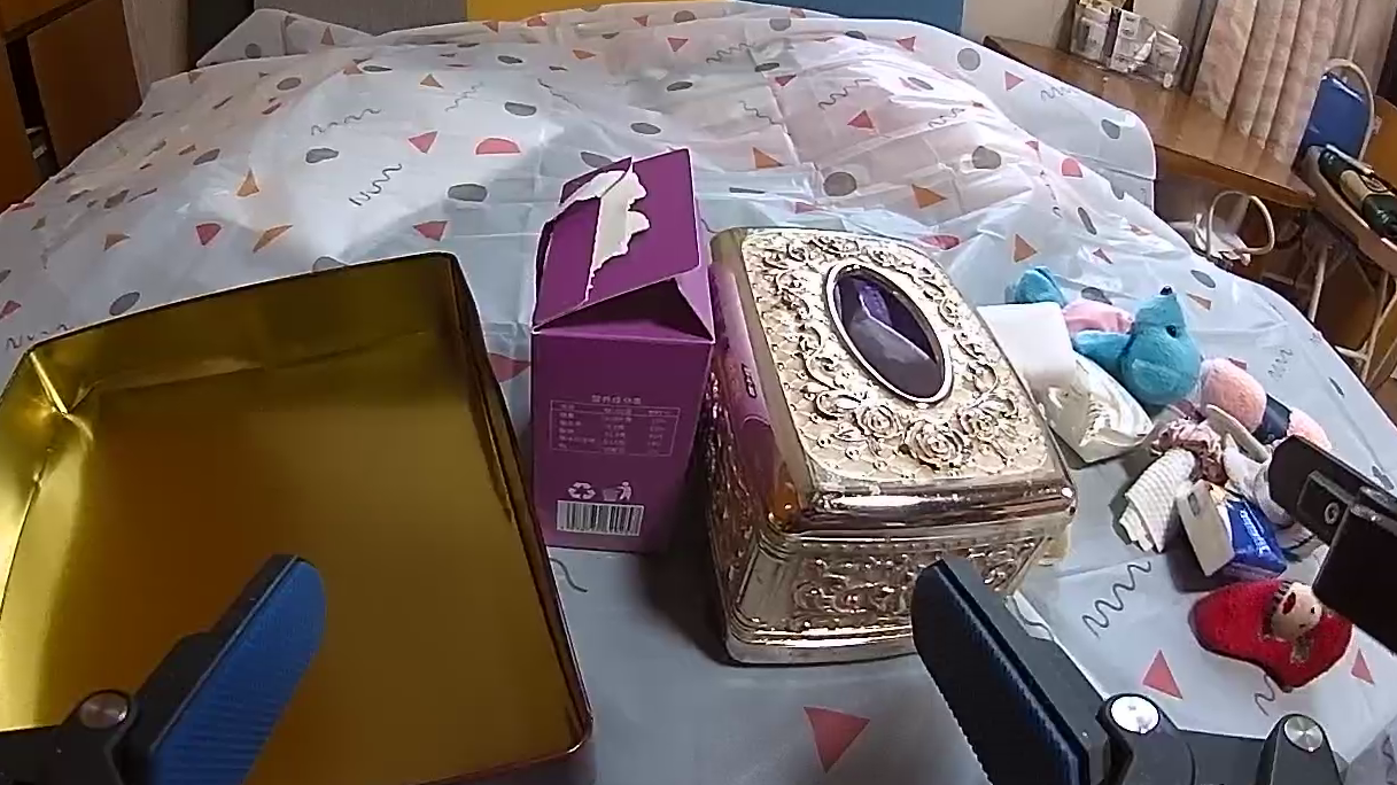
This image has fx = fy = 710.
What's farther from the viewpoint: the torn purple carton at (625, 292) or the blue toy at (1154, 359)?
the blue toy
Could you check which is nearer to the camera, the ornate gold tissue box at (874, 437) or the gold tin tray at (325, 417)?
the ornate gold tissue box
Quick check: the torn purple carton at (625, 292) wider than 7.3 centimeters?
no
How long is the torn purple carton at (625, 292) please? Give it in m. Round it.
approx. 0.16 meters
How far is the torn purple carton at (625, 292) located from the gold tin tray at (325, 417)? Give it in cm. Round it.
approx. 21 centimeters
